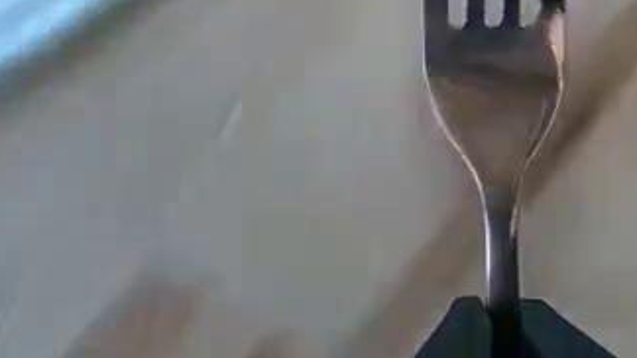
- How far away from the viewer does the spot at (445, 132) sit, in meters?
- 0.110 m.
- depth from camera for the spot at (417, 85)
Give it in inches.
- 4.4 in.
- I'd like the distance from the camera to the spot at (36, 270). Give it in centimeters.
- 10.3 cm.
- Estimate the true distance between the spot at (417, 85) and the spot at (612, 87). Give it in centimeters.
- 3.9 cm.
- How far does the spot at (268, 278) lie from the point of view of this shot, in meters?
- 0.108 m.
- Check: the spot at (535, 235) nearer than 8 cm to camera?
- No.
